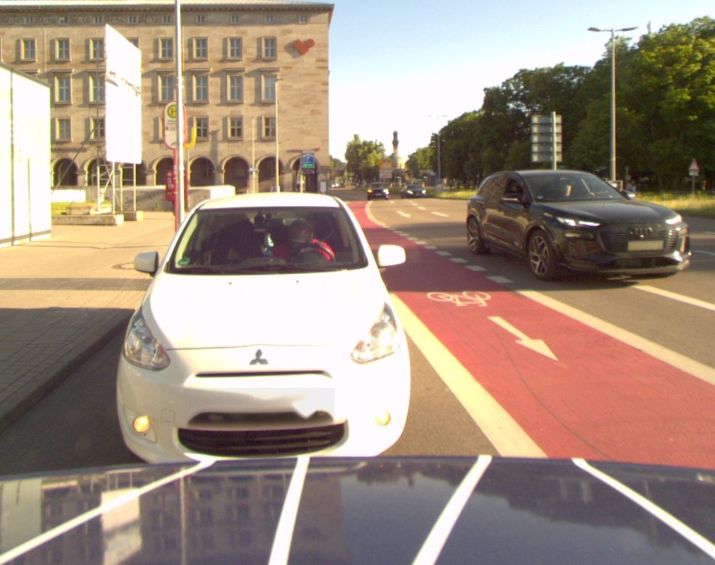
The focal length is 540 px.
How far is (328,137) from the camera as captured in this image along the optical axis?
5427cm

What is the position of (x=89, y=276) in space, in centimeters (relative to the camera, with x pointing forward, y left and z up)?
(888, 464, 11)

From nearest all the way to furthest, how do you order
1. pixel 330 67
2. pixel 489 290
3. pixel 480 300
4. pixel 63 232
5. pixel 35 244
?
pixel 480 300, pixel 489 290, pixel 35 244, pixel 63 232, pixel 330 67

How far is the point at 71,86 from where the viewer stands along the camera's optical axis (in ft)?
164

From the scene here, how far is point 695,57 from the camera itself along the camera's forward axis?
2091 inches

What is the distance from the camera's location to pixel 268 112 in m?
53.0

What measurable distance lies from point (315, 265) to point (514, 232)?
5.40 meters

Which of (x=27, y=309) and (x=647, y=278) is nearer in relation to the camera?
(x=27, y=309)

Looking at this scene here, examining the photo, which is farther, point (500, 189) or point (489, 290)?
point (500, 189)

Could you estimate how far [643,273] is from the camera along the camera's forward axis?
26.1 feet

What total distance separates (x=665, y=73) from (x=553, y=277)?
57.1m

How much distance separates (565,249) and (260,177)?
49.3m

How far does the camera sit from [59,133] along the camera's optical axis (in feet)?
167

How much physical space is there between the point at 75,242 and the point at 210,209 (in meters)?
13.9

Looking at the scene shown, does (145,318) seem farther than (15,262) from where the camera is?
No

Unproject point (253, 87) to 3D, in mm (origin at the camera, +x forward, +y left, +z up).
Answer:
(52303, 10991, 20176)

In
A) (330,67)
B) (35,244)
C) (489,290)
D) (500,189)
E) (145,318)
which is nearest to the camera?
(145,318)

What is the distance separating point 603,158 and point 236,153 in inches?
1454

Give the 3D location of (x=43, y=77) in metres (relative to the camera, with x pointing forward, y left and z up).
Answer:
(49.50, 32.60, 20.84)

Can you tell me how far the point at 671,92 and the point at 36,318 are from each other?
57.5 meters

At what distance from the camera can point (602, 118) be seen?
55.5m

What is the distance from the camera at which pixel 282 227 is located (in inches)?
158

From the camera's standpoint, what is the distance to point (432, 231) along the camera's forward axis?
17.0 m
